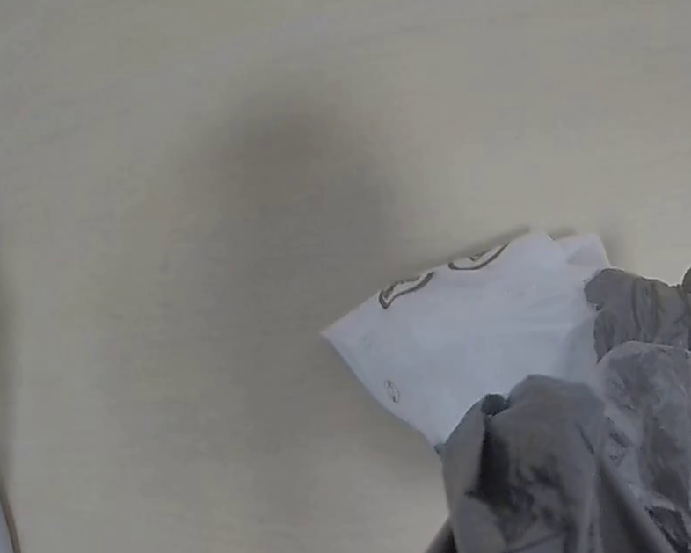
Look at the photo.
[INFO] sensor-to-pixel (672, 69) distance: 6.7 inches
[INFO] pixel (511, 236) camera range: 7.2 inches
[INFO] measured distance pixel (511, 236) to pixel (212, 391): 5.8 inches
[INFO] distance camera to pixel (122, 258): 9.5 inches
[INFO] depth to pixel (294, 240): 8.4 inches
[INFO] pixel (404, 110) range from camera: 8.2 inches
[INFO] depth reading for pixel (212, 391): 8.4 inches
